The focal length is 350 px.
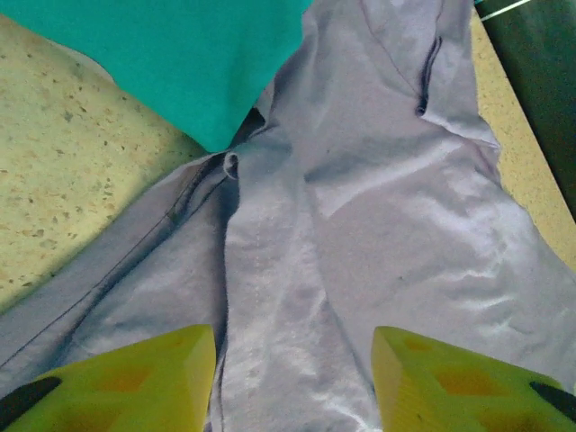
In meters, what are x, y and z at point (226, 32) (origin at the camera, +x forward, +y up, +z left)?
(0.133, 0.070, 0.024)

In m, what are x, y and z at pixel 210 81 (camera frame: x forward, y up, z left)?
(0.137, 0.053, 0.031)

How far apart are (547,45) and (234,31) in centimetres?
33.2

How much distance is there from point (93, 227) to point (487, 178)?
0.341 m

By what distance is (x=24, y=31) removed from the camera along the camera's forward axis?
0.442ft

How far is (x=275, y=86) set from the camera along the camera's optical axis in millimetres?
200

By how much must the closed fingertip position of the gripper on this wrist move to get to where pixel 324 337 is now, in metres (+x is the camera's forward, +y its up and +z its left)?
(0.135, -0.045, -0.023)

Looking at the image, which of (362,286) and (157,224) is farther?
(362,286)

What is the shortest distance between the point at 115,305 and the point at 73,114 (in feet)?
0.277

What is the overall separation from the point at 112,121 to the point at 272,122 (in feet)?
0.274

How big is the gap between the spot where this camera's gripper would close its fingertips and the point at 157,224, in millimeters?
101

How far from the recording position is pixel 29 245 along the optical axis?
0.453 feet

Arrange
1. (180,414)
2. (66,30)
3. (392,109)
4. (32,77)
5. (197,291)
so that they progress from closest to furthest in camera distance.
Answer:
(180,414), (66,30), (32,77), (197,291), (392,109)

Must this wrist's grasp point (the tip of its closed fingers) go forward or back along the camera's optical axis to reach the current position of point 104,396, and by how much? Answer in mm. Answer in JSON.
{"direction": "back", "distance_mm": 34}

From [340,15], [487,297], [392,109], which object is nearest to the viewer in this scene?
[340,15]

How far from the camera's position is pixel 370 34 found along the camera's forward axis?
0.796 feet

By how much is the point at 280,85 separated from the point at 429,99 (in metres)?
0.146

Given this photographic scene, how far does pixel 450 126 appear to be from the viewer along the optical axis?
0.989 ft

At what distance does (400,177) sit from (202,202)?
6.22 inches

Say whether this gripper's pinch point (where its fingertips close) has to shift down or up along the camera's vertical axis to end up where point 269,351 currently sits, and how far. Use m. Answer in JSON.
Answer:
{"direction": "down", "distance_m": 0.045}

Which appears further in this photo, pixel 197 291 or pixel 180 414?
pixel 197 291

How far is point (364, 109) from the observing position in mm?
242

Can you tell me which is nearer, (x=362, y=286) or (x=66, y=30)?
(x=66, y=30)

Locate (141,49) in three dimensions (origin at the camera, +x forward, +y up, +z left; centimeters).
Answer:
(12.6, 6.0, 5.3)

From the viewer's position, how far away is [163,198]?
0.167m

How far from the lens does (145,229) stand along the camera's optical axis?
16.3 centimetres

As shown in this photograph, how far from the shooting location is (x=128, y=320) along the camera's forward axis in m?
0.160
